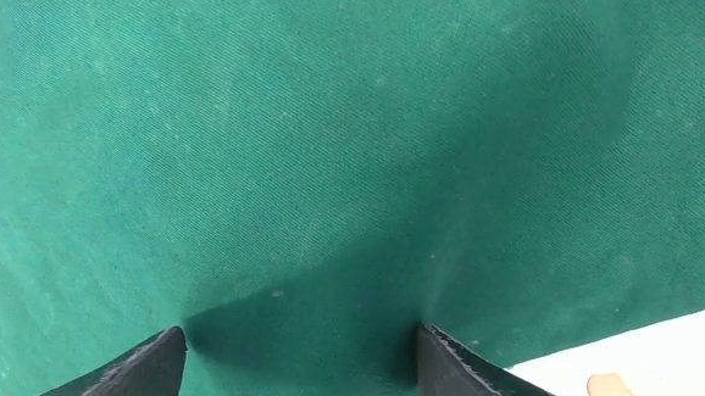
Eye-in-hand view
**Forward gap along the approach axis between gripper tips and the green cloth at (295,160) (cm)? Just the number.**
2.5

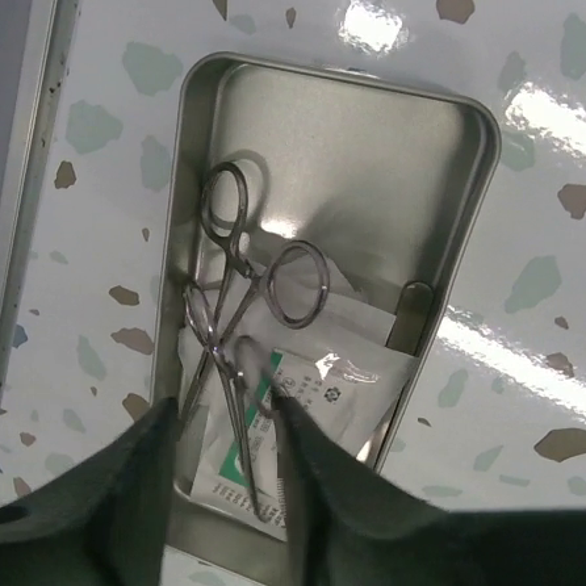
**Forward gap along the approach axis between gripper tips and the small steel tray at (376,170) (cm)? Just the number.**
6.1

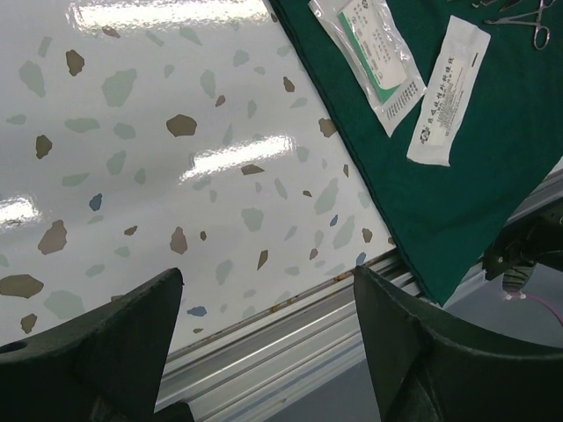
**Forward gap along the approach axis between gripper tips and the scissors at (546,32) (cm)? Just the number.**
31.9

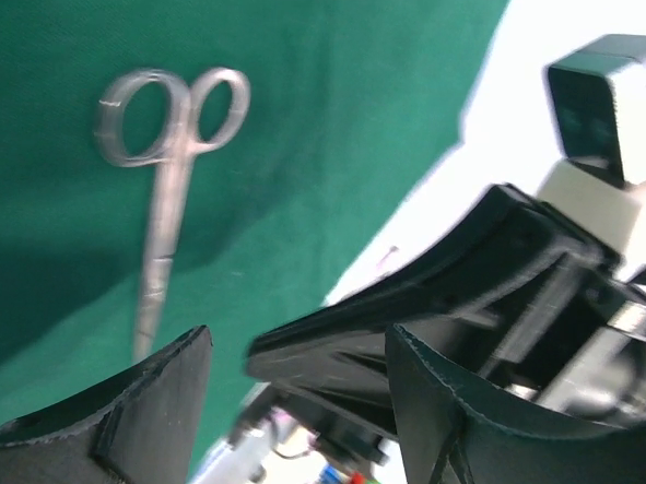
**Forward gap along the approach axis between gripper tips and the cloth at (362,77) (cm)? Just the number.**
13.2

